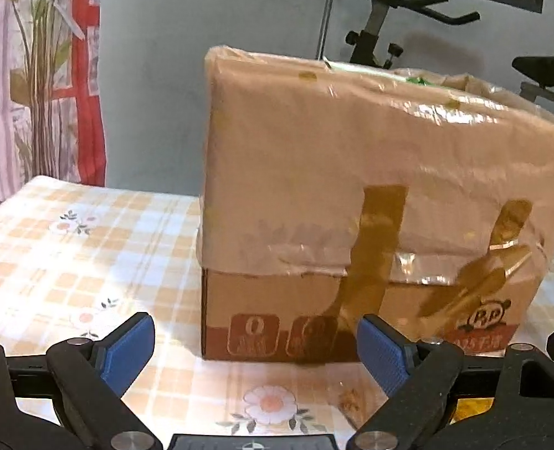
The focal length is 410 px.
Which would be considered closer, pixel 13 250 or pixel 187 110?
pixel 13 250

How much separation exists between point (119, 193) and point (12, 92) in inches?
9.26

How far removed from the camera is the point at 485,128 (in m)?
0.233

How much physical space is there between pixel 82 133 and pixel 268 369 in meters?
0.637

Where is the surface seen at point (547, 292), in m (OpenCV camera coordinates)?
(0.349, 0.086, 0.445)

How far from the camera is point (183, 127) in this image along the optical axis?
131.0cm

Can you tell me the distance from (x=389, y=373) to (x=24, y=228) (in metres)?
0.474

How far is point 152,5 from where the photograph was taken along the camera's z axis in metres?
1.048

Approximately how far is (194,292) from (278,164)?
194 mm

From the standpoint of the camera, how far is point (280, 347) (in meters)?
0.305

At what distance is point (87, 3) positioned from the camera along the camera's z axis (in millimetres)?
650

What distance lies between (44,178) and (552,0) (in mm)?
1544

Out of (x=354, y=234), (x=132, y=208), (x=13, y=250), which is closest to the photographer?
(x=354, y=234)

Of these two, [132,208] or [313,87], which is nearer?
[313,87]

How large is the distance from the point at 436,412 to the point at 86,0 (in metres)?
0.835

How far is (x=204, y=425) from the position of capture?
25.5 centimetres

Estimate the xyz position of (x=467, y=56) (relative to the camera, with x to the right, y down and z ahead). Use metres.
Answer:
(0.702, -0.609, 1.307)

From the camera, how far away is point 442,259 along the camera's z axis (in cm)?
27.8

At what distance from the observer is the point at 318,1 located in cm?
158.1

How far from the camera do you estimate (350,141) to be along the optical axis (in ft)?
0.759

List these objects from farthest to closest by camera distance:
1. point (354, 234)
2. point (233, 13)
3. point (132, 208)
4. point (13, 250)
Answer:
point (233, 13), point (132, 208), point (13, 250), point (354, 234)

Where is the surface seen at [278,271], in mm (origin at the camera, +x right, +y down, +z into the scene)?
(1, 30, 270)

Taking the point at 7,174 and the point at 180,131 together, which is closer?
the point at 7,174
